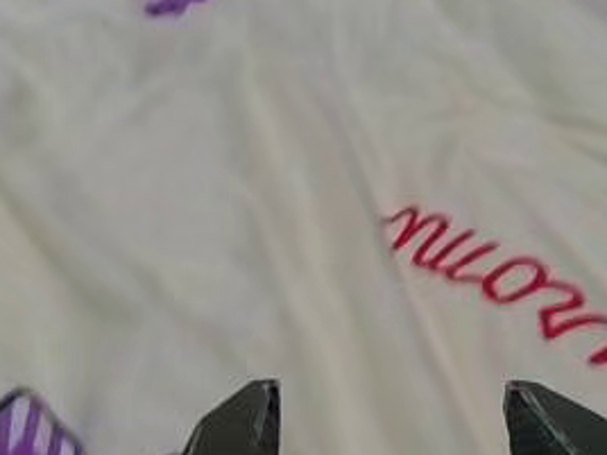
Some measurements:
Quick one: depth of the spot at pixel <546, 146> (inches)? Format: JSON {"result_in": 13.5}
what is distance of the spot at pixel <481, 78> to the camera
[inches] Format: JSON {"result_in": 14.7}
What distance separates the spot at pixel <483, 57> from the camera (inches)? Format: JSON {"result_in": 15.0}
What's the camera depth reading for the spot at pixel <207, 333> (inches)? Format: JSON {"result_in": 10.8}
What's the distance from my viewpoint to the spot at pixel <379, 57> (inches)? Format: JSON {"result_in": 15.2}
